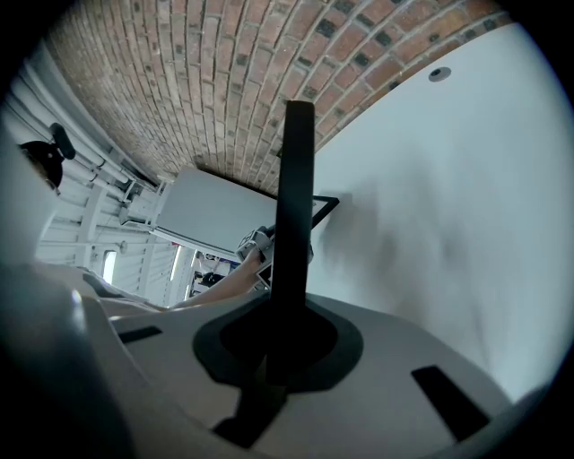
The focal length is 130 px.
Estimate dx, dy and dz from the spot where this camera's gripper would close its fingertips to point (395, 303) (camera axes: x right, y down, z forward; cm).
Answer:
(15.6, 5.1, 3.1)

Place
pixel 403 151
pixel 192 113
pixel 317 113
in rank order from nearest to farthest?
pixel 403 151 → pixel 317 113 → pixel 192 113

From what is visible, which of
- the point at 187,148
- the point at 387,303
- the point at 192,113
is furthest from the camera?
the point at 187,148

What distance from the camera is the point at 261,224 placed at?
1026 mm

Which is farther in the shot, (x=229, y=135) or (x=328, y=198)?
(x=229, y=135)

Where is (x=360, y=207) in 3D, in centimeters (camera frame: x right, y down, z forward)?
(15.4, -3.8, 25.6)

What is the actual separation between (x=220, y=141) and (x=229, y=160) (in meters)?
0.185

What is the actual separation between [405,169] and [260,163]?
2.496ft

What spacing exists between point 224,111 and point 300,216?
0.666m

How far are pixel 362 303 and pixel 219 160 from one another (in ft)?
3.477

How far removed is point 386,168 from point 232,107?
0.588 metres

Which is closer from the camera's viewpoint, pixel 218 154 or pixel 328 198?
pixel 328 198

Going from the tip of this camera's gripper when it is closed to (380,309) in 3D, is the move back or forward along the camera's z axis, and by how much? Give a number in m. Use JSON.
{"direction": "forward", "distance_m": 0.047}

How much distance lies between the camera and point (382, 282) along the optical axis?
0.551ft

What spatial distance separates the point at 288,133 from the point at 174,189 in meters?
1.099

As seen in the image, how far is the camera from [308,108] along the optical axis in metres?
0.076

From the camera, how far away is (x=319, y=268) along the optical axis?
0.314 metres

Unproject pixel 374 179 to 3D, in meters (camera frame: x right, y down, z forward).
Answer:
(0.181, -0.095, 0.239)

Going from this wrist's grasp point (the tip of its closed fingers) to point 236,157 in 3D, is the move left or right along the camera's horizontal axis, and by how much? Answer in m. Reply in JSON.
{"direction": "left", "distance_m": 0.300}

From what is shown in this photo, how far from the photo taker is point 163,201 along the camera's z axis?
1253 millimetres

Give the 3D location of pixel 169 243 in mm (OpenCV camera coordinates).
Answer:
(-3812, 566, 3662)

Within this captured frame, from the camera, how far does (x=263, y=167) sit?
2.655 feet

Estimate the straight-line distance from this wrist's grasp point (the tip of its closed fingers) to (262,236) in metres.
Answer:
0.188

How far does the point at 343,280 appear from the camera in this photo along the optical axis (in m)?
0.239

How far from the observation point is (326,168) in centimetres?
44.9

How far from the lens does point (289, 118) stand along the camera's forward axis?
76 millimetres

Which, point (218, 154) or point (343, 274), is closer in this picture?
point (343, 274)
